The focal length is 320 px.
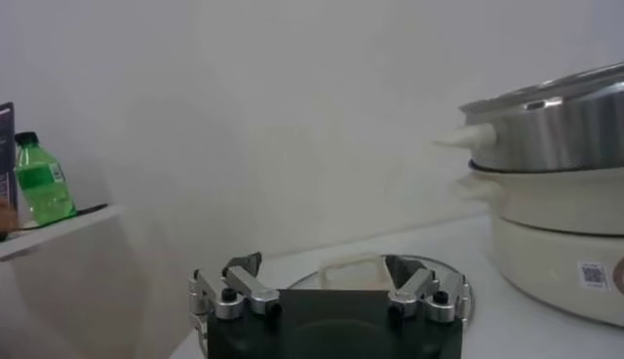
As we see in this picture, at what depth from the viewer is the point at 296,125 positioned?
657 mm

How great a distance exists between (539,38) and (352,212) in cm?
46.3

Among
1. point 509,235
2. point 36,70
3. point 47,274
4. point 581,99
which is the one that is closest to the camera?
point 581,99

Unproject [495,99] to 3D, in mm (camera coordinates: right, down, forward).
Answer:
(182, -81, 318)

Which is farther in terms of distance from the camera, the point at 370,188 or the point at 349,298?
the point at 370,188

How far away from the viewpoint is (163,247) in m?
0.764

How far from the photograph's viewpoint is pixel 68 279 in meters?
0.833

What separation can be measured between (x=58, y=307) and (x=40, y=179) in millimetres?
503

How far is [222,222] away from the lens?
2.384 ft

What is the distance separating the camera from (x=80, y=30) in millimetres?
684

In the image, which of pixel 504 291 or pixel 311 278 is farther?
pixel 311 278

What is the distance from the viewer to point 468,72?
592 millimetres

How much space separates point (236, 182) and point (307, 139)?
0.184m

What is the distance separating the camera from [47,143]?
29.44 inches

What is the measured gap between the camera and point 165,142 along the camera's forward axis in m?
0.707

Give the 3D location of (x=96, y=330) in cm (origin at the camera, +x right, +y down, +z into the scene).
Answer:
(-58.7, 40.2, 85.6)

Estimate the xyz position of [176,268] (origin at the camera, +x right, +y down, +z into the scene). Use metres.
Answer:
(-0.331, 0.212, 0.773)

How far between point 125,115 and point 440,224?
27.96 inches

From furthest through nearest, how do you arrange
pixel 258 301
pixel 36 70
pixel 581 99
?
pixel 36 70, pixel 581 99, pixel 258 301

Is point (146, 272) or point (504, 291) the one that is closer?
point (504, 291)

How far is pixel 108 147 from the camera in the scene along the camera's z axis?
2.391 feet

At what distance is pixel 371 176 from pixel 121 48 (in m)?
0.596

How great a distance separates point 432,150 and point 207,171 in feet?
1.558
